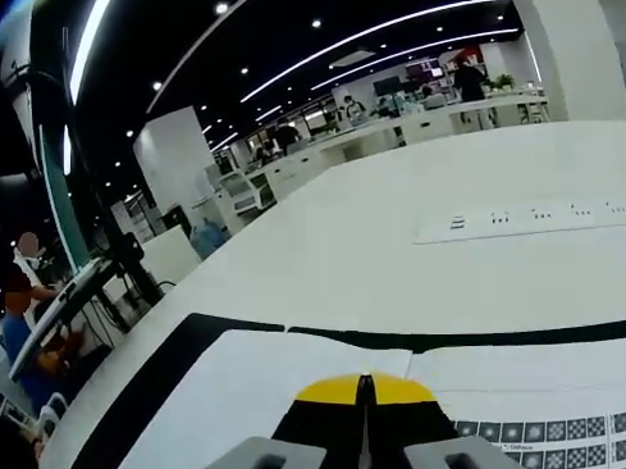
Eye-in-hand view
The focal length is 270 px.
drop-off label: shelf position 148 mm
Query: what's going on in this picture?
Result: a wide-angle view over a white table with papers on it, in a busy office with a dark ceiling, strip lights and people in the background.
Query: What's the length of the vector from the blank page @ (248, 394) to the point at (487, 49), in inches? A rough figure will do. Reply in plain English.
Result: Approximately 275 inches.
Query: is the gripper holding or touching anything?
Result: it doesn't look like it's holding anything, though i can't tell if it's touching the papers below it.
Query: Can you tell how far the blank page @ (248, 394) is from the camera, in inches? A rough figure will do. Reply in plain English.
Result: Its depth is about 6 inches.
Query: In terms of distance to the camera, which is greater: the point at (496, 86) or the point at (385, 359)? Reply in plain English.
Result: The point at (496, 86) is more distant.
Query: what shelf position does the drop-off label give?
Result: 148 mm
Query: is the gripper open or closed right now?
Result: it's hard to tell, since only part of the gripper shows at the bottom edge.
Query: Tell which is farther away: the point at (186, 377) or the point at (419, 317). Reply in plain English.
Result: I'd go with the point at (186, 377).
